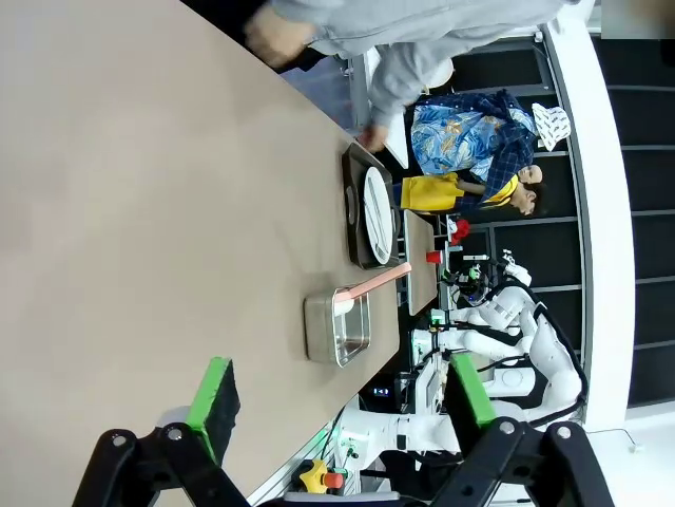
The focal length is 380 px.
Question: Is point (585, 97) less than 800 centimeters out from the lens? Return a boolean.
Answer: true

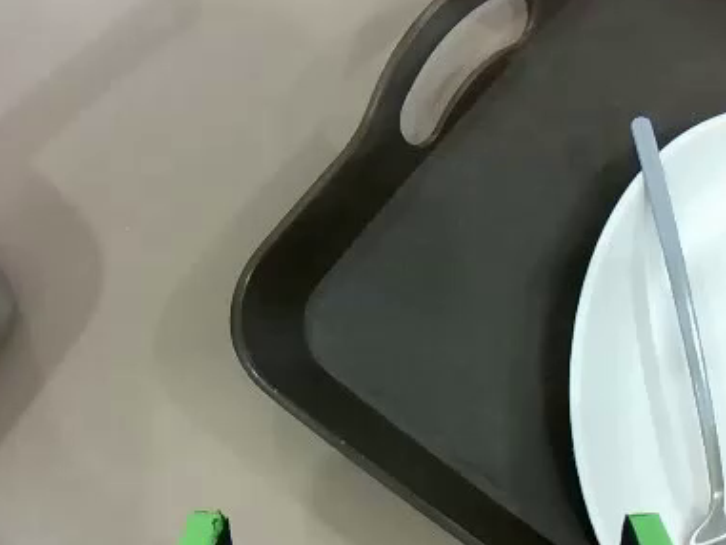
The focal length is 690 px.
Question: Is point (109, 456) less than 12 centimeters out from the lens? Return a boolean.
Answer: false

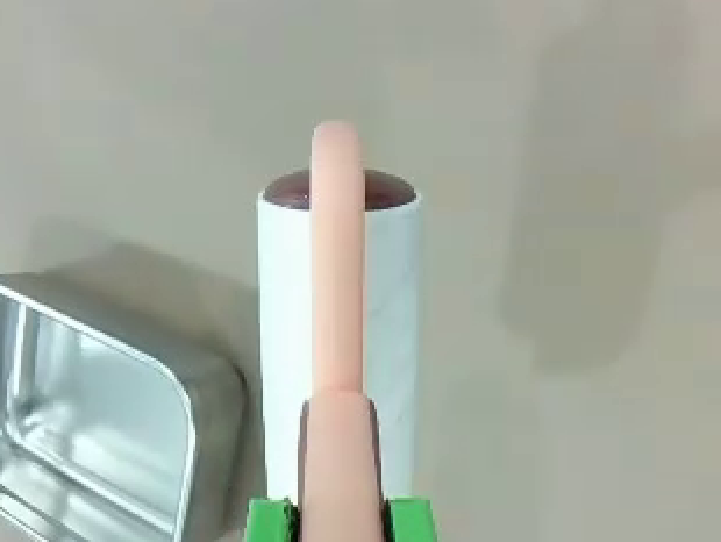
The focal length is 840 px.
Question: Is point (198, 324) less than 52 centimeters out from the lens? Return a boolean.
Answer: true

